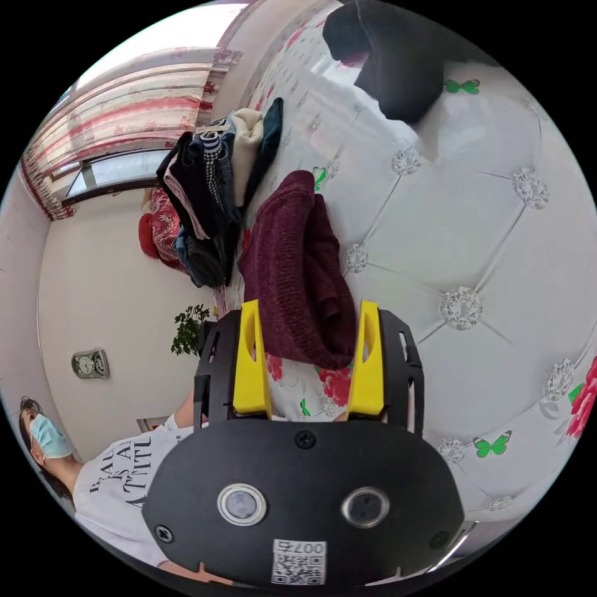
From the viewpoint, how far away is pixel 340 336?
22.3 cm

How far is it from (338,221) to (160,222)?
192.6cm

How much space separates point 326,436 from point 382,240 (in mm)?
210

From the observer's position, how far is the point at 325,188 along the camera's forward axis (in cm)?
26.7

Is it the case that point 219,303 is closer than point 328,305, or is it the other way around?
point 328,305

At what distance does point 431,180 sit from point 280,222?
0.184 meters

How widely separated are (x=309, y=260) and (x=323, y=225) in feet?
0.209

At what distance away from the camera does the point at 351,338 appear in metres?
0.223

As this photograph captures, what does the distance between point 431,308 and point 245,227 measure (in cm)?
81.5

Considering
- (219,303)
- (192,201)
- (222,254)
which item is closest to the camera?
(192,201)

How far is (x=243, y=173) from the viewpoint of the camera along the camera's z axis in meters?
0.506

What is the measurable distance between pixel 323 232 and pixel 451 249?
17.1 cm

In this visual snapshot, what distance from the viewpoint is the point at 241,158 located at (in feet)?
1.458

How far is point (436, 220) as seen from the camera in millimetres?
131

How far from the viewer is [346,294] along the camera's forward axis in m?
0.233

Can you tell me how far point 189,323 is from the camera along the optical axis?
4.726 ft

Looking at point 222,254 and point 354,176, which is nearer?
point 354,176

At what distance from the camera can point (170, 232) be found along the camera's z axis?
1.315 meters

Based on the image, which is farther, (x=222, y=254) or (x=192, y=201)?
(x=222, y=254)

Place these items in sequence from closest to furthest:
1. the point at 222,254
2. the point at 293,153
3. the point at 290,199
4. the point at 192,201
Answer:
the point at 290,199 → the point at 293,153 → the point at 192,201 → the point at 222,254

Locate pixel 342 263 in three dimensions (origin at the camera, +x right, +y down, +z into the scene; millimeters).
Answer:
(64, -60, 252)

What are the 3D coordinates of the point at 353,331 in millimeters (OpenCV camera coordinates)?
(71, 37, 225)

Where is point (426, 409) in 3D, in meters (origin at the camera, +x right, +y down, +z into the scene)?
(0.148, 0.123, 0.149)
